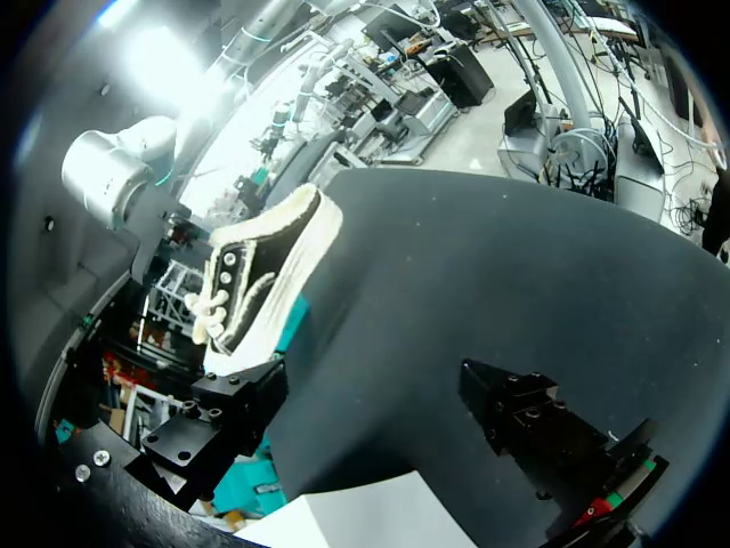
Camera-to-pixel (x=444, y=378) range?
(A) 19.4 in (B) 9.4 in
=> B
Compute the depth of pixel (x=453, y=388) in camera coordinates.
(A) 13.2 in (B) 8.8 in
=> B
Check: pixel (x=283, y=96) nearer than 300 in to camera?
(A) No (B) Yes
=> B
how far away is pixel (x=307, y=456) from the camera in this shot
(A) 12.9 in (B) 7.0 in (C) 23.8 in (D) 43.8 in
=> A
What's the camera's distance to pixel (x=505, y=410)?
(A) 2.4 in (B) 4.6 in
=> A
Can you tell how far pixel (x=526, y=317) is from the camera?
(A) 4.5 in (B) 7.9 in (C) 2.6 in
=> B
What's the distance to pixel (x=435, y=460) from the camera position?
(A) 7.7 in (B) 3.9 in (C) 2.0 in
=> A
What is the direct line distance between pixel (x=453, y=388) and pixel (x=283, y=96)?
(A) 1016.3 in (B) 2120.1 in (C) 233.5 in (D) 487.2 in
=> C
